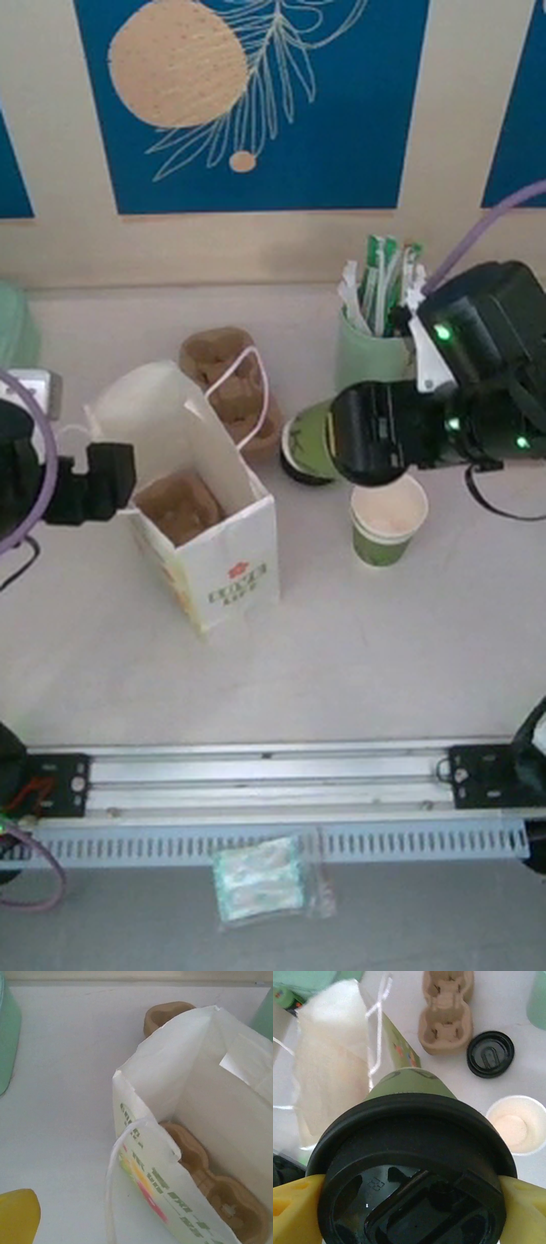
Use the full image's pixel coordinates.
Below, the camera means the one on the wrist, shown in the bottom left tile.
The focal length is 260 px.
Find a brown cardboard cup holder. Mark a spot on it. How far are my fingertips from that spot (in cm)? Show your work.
Where the fingertips would meet: at (167, 1201), depth ~ 9.4 cm
Brown cardboard cup holder: at (216, 1181), depth ~ 36.4 cm
Ahead = object depth - fingertip depth = 36.4 - 9.4 = 27.0 cm
Right of the fingertips ~ 7.3 cm
Down from the fingertips ~ 7.3 cm
Total distance = sqrt(ahead**2 + right**2 + down**2) = sqrt(27.0**2 + 7.3**2 + 7.3**2) = 28.9 cm
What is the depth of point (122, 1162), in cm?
36.7
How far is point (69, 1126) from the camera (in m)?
0.421
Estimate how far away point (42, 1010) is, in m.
0.522
